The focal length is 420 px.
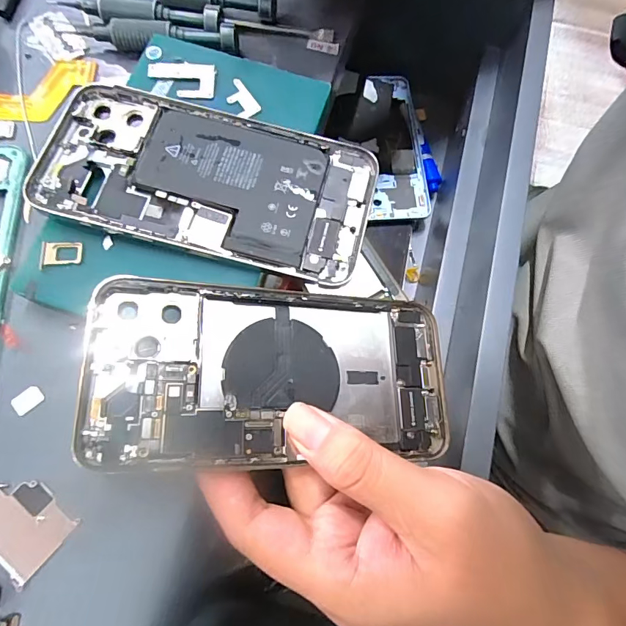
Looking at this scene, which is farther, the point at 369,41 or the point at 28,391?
the point at 369,41

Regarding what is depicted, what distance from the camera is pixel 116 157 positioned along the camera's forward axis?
0.693 ft

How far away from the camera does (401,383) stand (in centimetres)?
20.4

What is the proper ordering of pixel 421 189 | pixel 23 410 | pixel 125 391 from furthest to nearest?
pixel 421 189 → pixel 23 410 → pixel 125 391

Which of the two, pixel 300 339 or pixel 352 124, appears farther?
pixel 352 124

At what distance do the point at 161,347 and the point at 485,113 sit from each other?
13.63 inches

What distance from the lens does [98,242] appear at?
0.662ft

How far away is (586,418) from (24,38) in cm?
41.4

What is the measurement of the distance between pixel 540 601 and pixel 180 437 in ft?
0.49

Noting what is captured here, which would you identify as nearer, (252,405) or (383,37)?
(252,405)

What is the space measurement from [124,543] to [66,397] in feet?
0.23

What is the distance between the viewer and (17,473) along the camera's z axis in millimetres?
186

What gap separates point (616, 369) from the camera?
0.23m

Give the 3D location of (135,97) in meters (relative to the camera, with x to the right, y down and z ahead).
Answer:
(-0.093, -0.113, 0.219)

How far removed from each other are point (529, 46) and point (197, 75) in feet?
0.84

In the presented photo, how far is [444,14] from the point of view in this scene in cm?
42.6

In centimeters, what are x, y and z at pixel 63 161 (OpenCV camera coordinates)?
(-12.5, -7.6, 20.9)

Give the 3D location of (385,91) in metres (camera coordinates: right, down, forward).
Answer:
(0.075, -0.229, 0.432)

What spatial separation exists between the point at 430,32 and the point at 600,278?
331mm

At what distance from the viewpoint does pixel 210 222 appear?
7.89 inches

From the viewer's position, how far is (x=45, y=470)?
187 mm

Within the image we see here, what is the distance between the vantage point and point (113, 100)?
222 millimetres

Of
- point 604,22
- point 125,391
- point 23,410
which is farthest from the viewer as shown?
point 604,22
